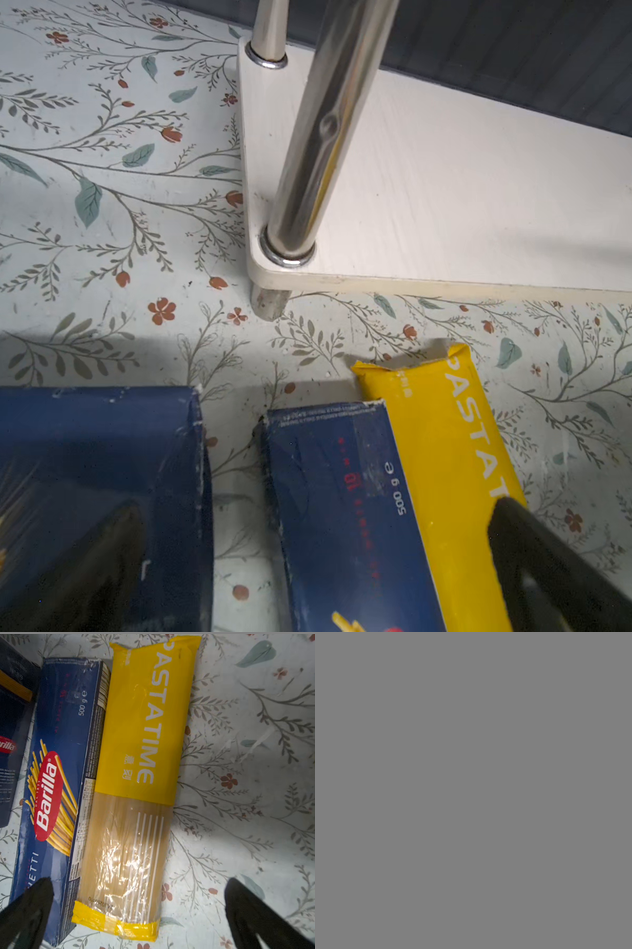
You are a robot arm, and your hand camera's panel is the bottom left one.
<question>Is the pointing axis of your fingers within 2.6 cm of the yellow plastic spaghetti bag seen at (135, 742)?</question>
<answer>Nope.</answer>
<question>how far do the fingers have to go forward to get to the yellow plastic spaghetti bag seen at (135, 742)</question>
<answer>105 mm.</answer>
